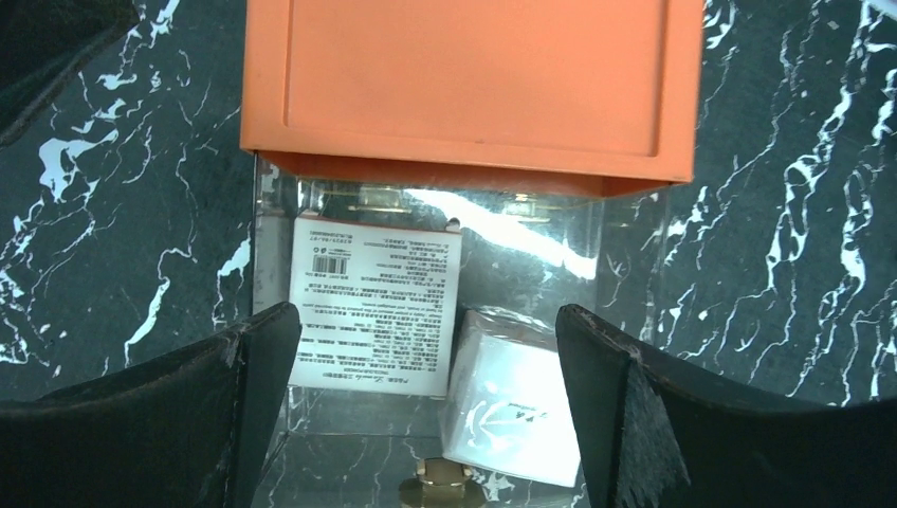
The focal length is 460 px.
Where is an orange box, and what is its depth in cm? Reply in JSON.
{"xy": [522, 95], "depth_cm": 16.5}
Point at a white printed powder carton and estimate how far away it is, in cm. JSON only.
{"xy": [509, 434], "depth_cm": 18.4}
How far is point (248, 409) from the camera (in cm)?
11.2
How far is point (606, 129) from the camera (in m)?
0.167
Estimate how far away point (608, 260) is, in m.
0.320
